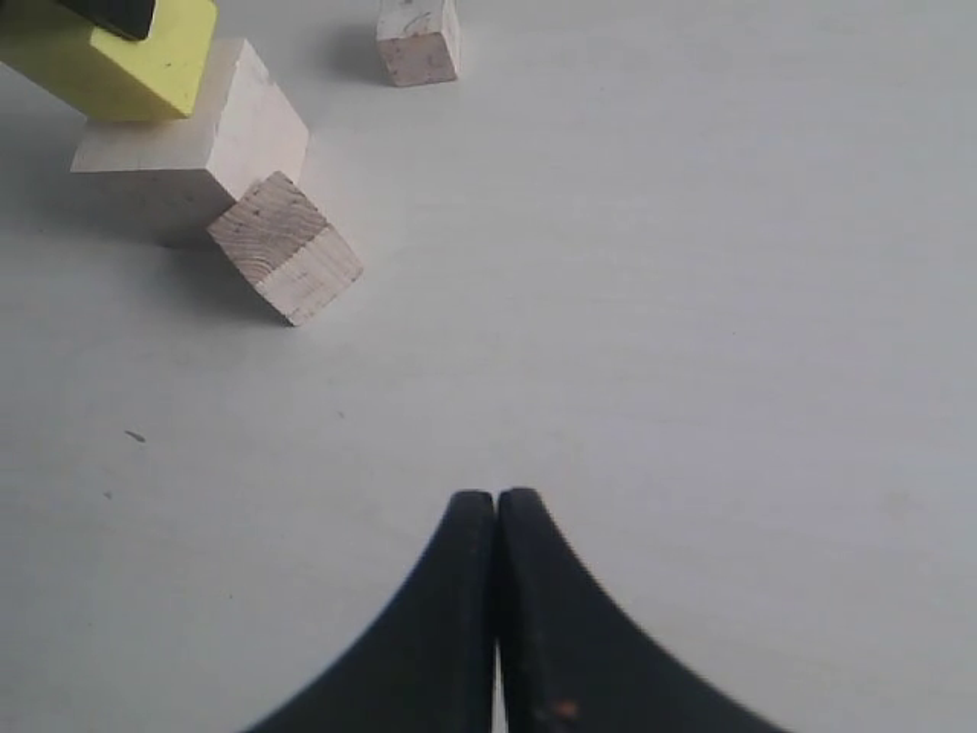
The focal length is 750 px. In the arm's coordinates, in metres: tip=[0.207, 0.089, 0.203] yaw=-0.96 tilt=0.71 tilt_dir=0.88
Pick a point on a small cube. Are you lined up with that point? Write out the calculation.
Small cube: at (419, 34)
Where the gripper would land if lowered vertically: (591, 577)
Error right in the picture: about -0.085 m
Error up in the picture: about 0.285 m
Picture right, in the arm's axes = (cos(yaw), sin(yaw)) = (cos(-0.96), sin(-0.96)) = (0.574, -0.819)
Picture up, in the arm's axes = (-sin(yaw), cos(yaw)) = (0.819, 0.574)
Move = error right * picture right + error up * picture up = -0.085 * (0.574, -0.819) + 0.285 * (0.819, 0.574) = (0.185, 0.233) m
New position = tip + move = (0.207, 0.089) + (0.185, 0.233) = (0.392, 0.322) m
Distance to move = sqrt(0.185^2 + 0.233^2) = 0.298 m
Lined up (within 0.02 m)? 0.298 >= 0.02, so no
